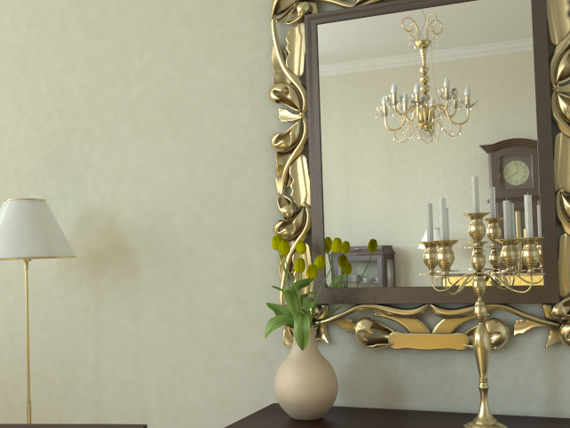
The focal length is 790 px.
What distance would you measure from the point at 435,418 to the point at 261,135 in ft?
3.91

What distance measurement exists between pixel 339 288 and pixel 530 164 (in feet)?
2.48

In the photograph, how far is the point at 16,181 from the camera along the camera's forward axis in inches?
133

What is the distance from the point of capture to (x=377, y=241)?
2757 millimetres

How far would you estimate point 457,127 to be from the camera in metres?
2.68

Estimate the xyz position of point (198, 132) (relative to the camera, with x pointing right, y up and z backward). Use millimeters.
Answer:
(-340, 318, -3076)

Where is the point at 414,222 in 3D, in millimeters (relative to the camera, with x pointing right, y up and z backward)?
(439, -29, -2715)

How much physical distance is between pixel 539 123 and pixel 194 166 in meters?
1.27

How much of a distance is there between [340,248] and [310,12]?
3.01ft

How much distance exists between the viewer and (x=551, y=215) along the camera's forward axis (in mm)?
2555

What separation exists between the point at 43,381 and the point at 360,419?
1.48m

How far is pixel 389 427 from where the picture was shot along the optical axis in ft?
7.93

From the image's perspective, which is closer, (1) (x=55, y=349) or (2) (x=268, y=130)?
(2) (x=268, y=130)

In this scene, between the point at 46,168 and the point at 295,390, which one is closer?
the point at 295,390

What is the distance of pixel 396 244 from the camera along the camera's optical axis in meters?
2.73

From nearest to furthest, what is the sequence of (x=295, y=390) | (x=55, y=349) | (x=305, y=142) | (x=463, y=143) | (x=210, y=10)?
(x=295, y=390) → (x=463, y=143) → (x=305, y=142) → (x=210, y=10) → (x=55, y=349)

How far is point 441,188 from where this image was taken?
106 inches

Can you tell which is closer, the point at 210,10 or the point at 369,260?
the point at 369,260

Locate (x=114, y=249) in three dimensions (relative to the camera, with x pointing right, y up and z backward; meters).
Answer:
(-0.70, -0.14, -3.19)

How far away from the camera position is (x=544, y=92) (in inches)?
101

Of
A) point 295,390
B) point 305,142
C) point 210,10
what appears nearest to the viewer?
point 295,390

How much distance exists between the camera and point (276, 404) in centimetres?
282

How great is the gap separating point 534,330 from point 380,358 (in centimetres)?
52
